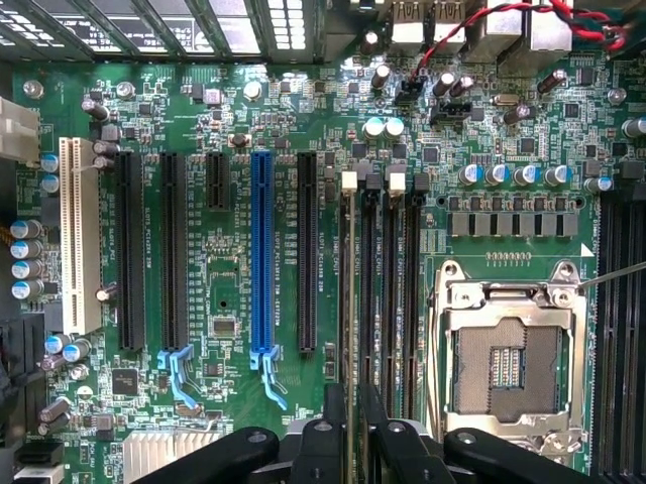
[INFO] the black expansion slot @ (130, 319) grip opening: 1.2 cm.
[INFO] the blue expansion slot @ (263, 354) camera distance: 17.9 cm.
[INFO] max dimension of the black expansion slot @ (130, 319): 8.9 cm.
